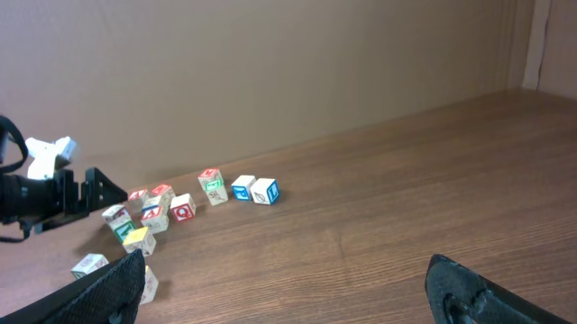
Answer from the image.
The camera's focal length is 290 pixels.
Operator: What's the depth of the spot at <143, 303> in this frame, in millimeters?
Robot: 338 millimeters
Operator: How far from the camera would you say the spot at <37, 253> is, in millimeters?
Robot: 497 millimeters
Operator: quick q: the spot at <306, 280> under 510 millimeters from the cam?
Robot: yes
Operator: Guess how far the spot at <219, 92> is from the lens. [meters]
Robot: 0.572 meters
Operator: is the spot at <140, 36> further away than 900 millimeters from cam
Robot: no
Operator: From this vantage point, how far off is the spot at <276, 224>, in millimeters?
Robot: 409 millimeters
